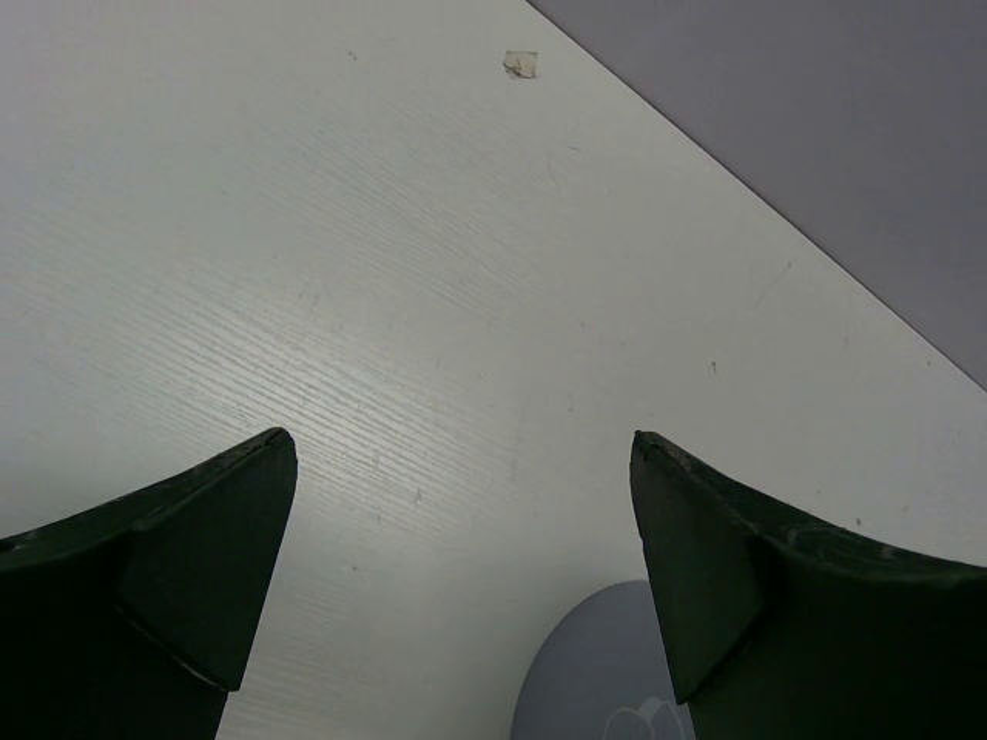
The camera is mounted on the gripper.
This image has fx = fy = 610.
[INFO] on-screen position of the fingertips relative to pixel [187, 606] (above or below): Above
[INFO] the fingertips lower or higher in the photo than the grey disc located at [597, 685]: Higher
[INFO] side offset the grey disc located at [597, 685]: Right: 6 centimeters
